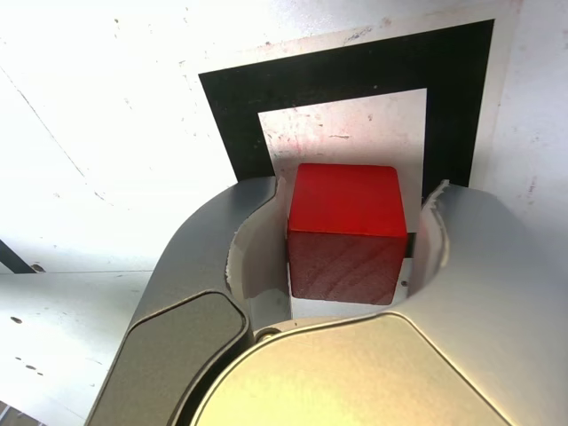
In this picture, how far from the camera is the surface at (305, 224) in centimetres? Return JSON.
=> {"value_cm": 11.6}
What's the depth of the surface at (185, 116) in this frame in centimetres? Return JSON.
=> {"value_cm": 13.9}
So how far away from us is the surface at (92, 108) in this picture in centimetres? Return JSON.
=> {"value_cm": 14.3}
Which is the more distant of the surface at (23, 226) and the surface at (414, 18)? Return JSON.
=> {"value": "surface at (23, 226)"}
